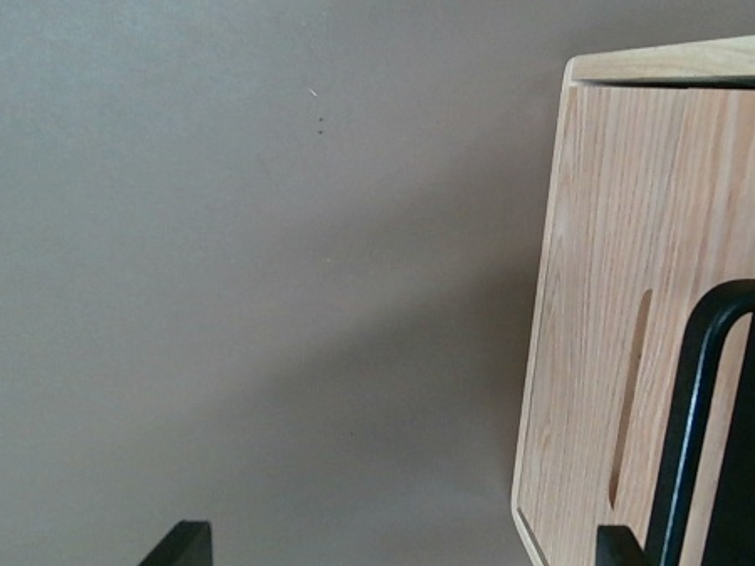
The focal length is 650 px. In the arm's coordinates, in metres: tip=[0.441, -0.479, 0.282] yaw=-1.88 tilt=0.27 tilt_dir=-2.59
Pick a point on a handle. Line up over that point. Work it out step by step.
Handle: at (744, 419)
Spot straight below the gripper: (337, 238)
Error right in the image ≈ 0.122 m
Error up in the image ≈ -0.010 m
Image right, in the arm's axes = (cos(yaw), sin(yaw)) = (cos(-1.88), sin(-1.88)) = (-0.304, -0.953)
Image up, in the arm's axes = (-sin(yaw), cos(yaw)) = (0.953, -0.304)
Move = error right * image right + error up * image up = 0.122 * (-0.304, -0.953) + (-0.010) * (0.953, -0.304) = (-0.047, -0.113) m
Goal = tip + move = (0.441, -0.479) + (-0.047, -0.113) = (0.394, -0.592) m
Distance to move = sqrt((-0.047)^2 + (-0.113)^2) = 0.122 m
Lined up before moving (within 0.02 m)? 0.122 >= 0.02, so no
